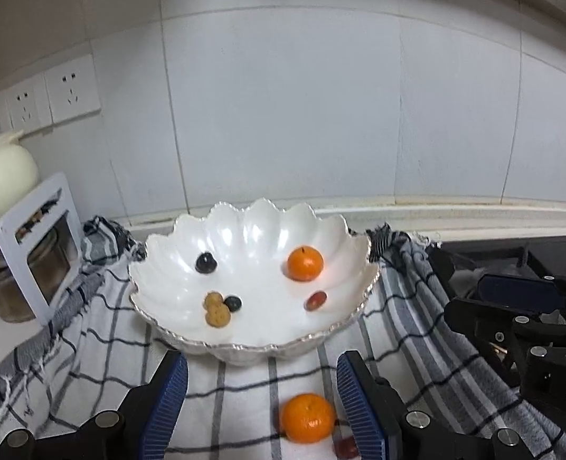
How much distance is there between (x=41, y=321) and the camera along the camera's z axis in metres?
0.317

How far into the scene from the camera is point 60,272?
1.339ft

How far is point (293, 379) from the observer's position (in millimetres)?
291

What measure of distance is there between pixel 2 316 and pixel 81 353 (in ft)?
0.653

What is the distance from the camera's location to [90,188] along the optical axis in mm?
458

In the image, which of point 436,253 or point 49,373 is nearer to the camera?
point 49,373

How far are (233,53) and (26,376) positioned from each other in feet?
1.607

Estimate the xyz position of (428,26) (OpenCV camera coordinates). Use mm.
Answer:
(223, -317, 389)

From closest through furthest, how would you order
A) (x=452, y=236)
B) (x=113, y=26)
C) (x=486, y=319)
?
(x=486, y=319), (x=113, y=26), (x=452, y=236)

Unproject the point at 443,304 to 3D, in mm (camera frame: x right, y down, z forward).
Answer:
(177, 76, 317)

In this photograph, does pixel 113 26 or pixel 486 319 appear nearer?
pixel 486 319

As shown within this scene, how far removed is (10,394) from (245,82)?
50.3cm

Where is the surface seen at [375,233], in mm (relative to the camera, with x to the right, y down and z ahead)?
(137, 3, 472)

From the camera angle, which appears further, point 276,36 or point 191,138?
point 191,138

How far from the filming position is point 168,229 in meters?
0.495

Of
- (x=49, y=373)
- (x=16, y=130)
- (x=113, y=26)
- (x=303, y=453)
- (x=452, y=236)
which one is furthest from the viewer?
(x=452, y=236)

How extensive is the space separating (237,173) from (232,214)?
0.063m

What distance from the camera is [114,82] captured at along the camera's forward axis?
1.271ft

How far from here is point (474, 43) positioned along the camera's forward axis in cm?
40.0

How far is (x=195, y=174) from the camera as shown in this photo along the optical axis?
0.475m

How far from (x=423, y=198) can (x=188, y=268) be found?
408 millimetres

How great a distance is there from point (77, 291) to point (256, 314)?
250 millimetres

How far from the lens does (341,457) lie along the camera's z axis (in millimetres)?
214
